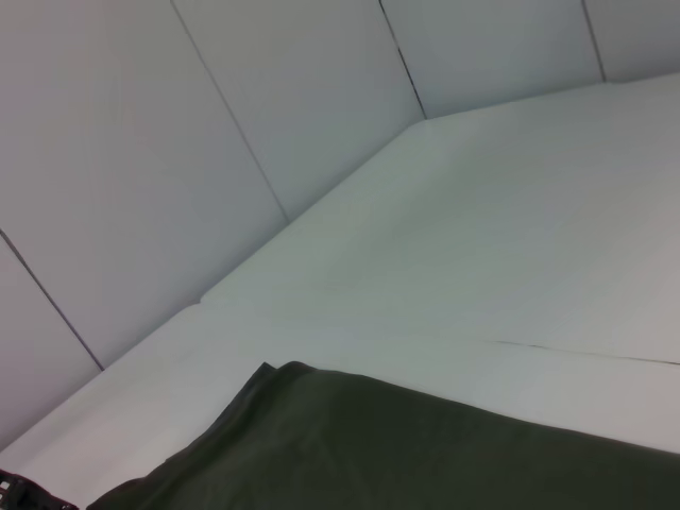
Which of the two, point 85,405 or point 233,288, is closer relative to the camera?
point 85,405

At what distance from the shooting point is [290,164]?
1093 mm

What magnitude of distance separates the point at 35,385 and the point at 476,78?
33.07 inches

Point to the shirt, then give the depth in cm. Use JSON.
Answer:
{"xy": [405, 446], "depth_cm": 48.7}

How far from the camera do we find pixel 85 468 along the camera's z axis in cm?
69.0

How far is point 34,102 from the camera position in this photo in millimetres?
840

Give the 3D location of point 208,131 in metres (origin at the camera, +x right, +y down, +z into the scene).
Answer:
(-0.211, -0.194, 0.994)

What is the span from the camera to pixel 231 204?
1.03m

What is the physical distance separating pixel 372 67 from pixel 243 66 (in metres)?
0.27

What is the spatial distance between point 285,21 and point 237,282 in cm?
43.6

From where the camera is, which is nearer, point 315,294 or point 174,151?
point 315,294

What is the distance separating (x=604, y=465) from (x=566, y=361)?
4.36 inches

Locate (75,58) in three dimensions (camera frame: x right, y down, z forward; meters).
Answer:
(-0.360, -0.264, 0.866)

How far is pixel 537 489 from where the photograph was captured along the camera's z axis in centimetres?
40.0

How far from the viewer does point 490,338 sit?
55.9 cm

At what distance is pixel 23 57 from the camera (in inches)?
32.54

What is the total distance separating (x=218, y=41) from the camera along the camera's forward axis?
988 millimetres
